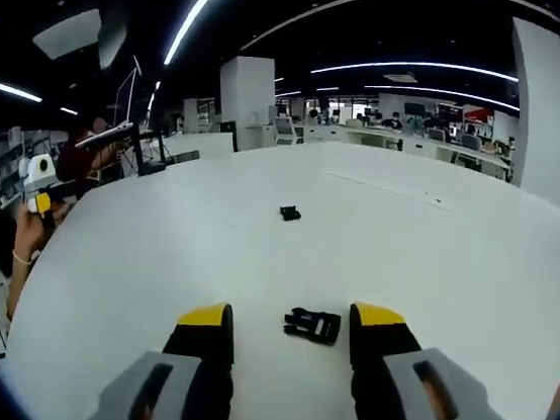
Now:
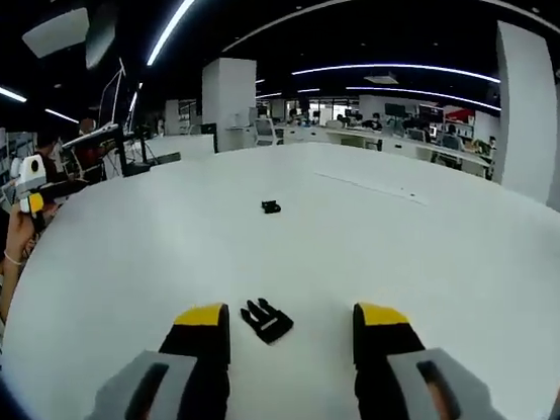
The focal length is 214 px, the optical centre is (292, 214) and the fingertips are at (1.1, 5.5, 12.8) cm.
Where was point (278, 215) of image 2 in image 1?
[296, 221]
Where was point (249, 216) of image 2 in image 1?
[264, 220]
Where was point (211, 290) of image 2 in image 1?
[220, 291]
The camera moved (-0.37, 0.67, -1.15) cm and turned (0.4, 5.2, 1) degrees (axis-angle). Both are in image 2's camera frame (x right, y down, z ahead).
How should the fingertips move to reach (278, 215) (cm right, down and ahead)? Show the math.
In image 1: (296, 221)
Lens distortion: small
Corrected for the turn = (296, 221) rotated by (-0.4, -5.2, -1) degrees = (277, 223)
Parallax in y = 223 - 215 = 8 px, too small to triangulate
Depth by eye ~ 26.2 cm
Right of the camera = (x - centre x) * depth / focal length = (278 - 292) * 26.2 / 214 = -1.7 cm
Down from the camera = (y - centre y) * depth / focal length = (215 - 214) * 26.2 / 214 = 0.1 cm
From the fingertips = (right, down, depth) - fingertips = (-1.7, 0.1, 26.2) - (1.1, 5.5, 12.8) = (-2.8, -5.4, 13.4) cm
Between the fingers? no
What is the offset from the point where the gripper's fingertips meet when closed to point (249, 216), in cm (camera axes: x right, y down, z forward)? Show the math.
In image 1: (264, 220)
Lens distortion: small
Corrected for the turn = (264, 220) rotated by (-0.4, -5.2, -1) degrees = (244, 222)
Parallax in y = 222 - 216 = 6 px, too small to triangulate
Depth by eye ~ 26.0 cm
Right of the camera ~ -5.3 cm
Down from the camera ~ 0.1 cm
From the fingertips = (right, down, depth) - fingertips = (-5.3, 0.1, 26.0) - (1.1, 5.5, 12.8) = (-6.4, -5.4, 13.2) cm
Between the fingers? no
